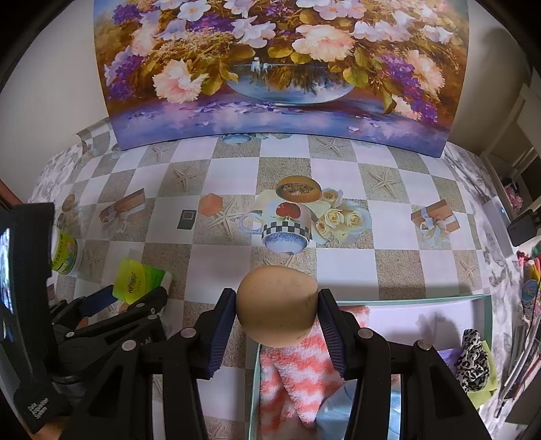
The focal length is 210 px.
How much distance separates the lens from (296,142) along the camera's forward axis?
0.891ft

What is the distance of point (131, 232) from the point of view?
0.22 m

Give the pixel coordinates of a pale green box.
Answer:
(487, 325)

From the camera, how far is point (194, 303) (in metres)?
0.19

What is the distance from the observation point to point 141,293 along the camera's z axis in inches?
6.63

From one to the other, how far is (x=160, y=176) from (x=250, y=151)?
0.13 metres

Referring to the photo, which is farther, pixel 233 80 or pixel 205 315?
pixel 233 80

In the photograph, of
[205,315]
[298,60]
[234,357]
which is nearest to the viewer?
[205,315]

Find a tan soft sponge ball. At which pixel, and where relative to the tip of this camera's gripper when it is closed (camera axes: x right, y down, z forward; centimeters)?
[277,304], offset (0.1, -0.1, -2.3)

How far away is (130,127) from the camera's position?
253 mm

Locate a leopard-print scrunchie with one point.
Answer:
[473, 362]

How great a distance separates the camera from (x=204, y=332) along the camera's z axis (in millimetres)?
79

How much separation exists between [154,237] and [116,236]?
7.0 centimetres

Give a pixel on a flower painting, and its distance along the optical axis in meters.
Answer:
(277,70), 0.204 meters

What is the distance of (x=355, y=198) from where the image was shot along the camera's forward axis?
0.763 ft

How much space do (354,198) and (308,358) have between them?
0.18m

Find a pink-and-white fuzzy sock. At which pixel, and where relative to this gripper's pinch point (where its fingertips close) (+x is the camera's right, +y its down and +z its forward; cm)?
(294,372), offset (1.3, 5.8, -0.6)

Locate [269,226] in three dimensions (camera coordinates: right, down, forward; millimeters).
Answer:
(-5, -13, 221)

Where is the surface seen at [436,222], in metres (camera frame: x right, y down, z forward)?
(0.223, -0.021, 0.220)

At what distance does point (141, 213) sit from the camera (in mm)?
232

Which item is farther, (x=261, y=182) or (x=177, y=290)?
(x=261, y=182)

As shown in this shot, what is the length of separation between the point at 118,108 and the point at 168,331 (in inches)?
13.78
